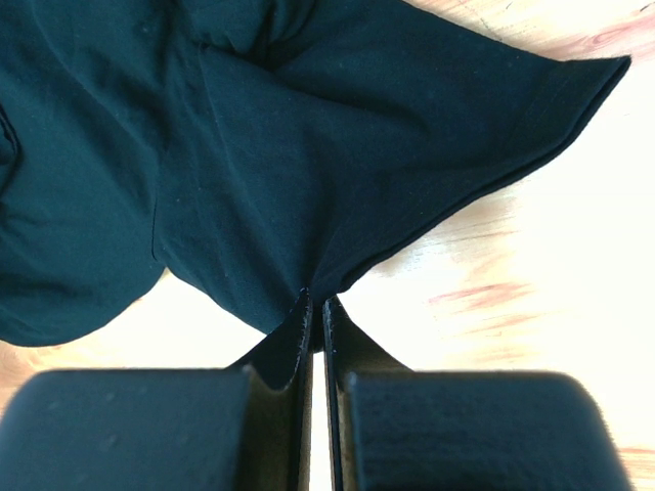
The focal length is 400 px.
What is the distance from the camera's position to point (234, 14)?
16.6 cm

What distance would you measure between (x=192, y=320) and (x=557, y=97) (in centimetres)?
24.5

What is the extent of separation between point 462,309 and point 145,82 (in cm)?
19.8

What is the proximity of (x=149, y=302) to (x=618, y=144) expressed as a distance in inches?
11.28

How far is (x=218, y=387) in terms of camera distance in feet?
0.11

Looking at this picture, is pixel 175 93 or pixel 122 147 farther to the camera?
pixel 122 147

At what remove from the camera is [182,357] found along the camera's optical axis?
0.29 meters

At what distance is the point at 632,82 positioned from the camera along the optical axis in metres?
0.14

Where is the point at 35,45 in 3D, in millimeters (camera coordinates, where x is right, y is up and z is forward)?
(-166, 114, 226)

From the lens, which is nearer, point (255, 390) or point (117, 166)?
point (255, 390)

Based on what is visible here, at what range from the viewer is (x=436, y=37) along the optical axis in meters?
0.15

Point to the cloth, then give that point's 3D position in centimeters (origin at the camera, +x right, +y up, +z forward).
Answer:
(308, 153), at (-0.6, 4.0, 17.9)

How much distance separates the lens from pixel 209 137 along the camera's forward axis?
0.666ft

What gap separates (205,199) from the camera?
0.22 m

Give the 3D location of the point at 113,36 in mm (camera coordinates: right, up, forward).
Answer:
(-105, 104, 196)

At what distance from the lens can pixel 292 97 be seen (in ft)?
0.57

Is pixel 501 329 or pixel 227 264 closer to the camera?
pixel 501 329

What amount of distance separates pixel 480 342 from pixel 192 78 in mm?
194
